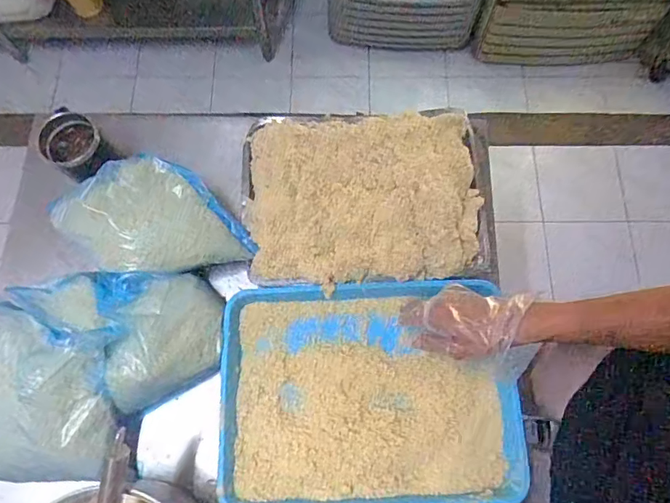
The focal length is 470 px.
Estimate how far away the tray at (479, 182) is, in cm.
74.3
